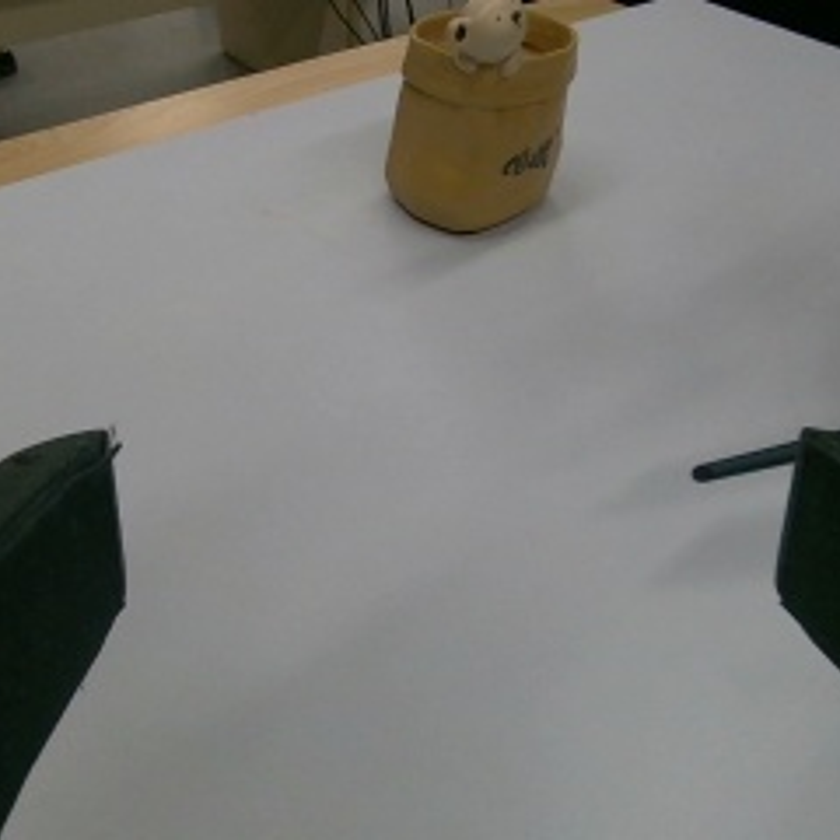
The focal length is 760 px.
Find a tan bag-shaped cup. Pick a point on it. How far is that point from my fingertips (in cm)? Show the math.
Where the fingertips would meet: pixel (436, 470), depth ≈ 11.4 cm
Tan bag-shaped cup: pixel (477, 131), depth ≈ 32.0 cm
Ahead = object depth - fingertip depth = 32.0 - 11.4 = 20.6 cm
Right of the fingertips ≈ 3.5 cm
Down from the fingertips ≈ -12.9 cm
Distance = √(ahead² + right² + down²) = √(20.6² + 3.5² + (-12.9)²) = 24.6 cm
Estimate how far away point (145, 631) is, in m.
0.212
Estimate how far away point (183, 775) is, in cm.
18.5
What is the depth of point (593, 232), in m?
0.359
